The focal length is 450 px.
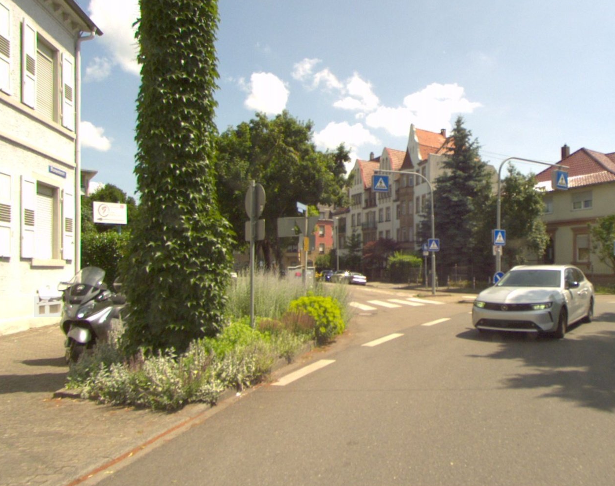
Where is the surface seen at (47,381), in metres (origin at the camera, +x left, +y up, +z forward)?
(3.62, -2.02, 7.32)

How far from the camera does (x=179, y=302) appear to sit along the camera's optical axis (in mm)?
6042

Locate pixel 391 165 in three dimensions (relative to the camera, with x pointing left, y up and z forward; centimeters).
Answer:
(-1227, 1081, 6188)

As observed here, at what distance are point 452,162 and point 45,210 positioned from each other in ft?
99.6

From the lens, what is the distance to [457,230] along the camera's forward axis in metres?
35.0

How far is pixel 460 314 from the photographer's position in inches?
518

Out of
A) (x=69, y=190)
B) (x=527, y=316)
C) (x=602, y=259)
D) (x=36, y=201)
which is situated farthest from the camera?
(x=602, y=259)

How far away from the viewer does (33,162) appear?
1235cm

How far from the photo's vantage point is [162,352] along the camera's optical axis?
5990 mm

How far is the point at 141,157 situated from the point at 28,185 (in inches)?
286

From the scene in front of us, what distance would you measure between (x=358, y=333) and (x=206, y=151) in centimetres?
590

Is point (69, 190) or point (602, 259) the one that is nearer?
point (69, 190)

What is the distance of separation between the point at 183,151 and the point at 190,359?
8.72ft

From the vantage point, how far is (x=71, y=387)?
5916 mm

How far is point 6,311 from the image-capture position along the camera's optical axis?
11.1 meters

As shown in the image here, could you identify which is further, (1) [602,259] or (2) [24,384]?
(1) [602,259]

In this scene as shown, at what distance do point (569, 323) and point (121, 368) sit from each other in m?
8.01

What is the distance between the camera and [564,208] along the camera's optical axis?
99.0 ft

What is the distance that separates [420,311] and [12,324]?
418 inches

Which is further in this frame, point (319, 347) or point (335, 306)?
point (335, 306)

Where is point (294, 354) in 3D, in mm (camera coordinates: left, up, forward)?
(129, -1762, 7154)

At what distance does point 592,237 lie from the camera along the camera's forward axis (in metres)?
24.2

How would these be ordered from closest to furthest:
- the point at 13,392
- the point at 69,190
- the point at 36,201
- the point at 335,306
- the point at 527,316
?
the point at 13,392, the point at 527,316, the point at 335,306, the point at 36,201, the point at 69,190
